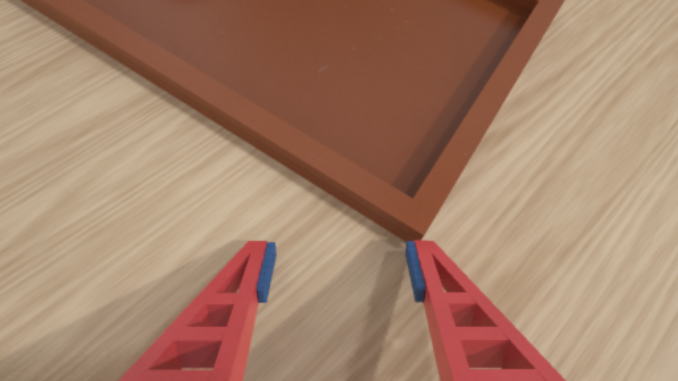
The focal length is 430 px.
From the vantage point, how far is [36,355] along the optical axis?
98mm

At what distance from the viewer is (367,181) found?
0.364ft

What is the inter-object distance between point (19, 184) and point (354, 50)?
0.10m

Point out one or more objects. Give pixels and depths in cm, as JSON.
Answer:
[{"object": "tray", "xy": [313, 52], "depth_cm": 13.8}]

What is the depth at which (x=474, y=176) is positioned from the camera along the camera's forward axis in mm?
125

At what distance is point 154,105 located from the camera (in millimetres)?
129

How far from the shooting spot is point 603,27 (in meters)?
0.15

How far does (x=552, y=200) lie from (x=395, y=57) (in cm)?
6.6

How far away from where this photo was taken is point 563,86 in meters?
0.14

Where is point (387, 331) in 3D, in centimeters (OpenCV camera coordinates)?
(1.2, 3.4, 10.5)

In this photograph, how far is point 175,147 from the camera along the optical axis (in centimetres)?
12.3

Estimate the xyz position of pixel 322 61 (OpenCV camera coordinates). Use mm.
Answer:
(-5, -42, 136)

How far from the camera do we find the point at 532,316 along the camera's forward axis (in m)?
0.11

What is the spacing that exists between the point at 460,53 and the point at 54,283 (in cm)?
13.5
